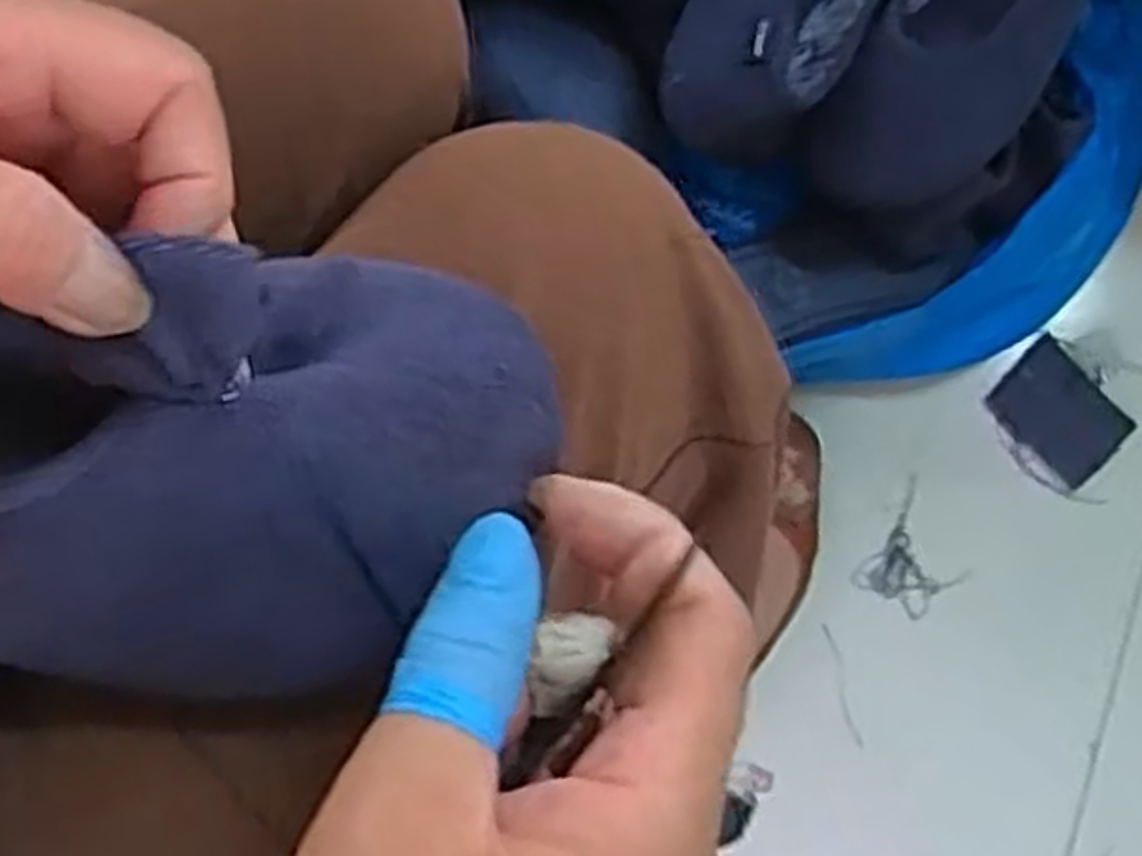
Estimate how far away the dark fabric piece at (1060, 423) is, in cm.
78.5
